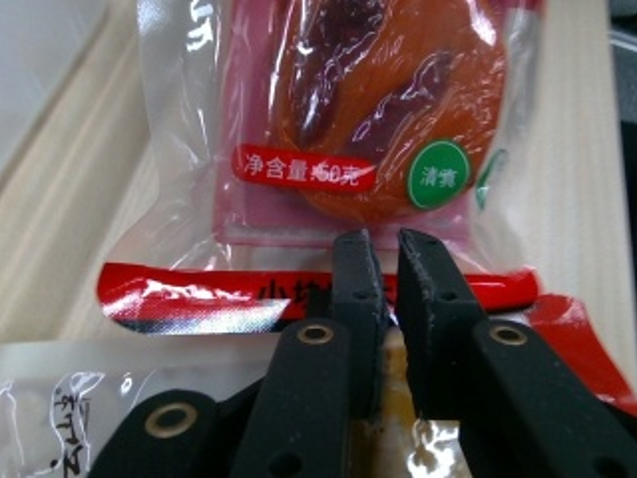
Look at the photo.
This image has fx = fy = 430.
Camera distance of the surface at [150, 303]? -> 107 mm.
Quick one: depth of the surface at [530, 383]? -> 56 mm.
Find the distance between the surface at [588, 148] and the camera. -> 152 mm.
